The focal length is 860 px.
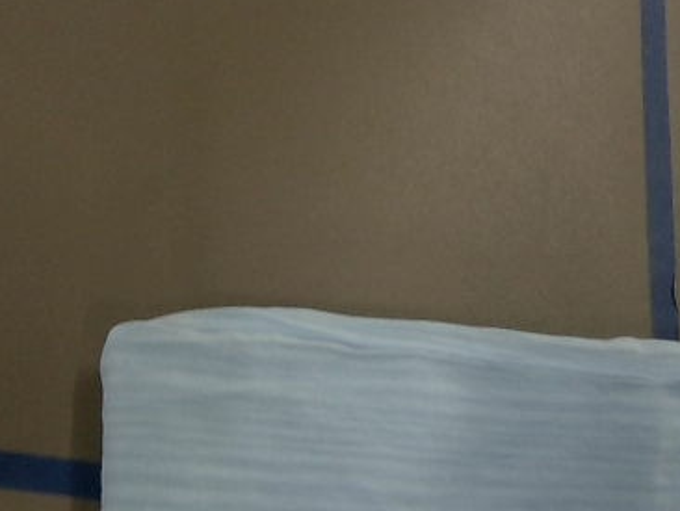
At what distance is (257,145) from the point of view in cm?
28.1

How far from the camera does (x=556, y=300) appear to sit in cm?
28.6

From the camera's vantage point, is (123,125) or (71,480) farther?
(123,125)

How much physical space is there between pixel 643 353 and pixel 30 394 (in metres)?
0.192

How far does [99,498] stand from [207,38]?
0.499 feet

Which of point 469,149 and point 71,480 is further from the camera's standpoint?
point 469,149

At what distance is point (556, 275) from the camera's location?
0.949 ft

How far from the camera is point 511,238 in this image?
0.290 meters

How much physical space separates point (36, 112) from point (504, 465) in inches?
7.18

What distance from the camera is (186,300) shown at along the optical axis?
0.858 feet

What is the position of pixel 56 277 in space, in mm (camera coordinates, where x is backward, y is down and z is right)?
(-255, 7, -85)

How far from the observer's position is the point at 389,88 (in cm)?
29.7

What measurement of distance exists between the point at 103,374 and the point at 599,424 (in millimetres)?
153

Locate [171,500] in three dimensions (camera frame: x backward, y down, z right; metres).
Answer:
(-0.239, 0.069, -0.047)

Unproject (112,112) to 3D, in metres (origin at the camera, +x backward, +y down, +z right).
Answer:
(-0.275, -0.046, -0.073)

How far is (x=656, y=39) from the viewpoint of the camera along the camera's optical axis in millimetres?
326

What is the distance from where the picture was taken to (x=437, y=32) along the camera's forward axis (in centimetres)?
30.8

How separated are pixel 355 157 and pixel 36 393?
125 mm

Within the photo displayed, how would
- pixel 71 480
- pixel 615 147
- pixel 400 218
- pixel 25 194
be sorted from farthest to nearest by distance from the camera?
pixel 615 147
pixel 400 218
pixel 25 194
pixel 71 480

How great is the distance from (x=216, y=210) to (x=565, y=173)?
120 millimetres

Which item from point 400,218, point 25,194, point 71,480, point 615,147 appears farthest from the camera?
point 615,147

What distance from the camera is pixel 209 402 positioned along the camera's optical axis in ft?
0.811

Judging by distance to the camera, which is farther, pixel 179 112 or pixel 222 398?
pixel 179 112
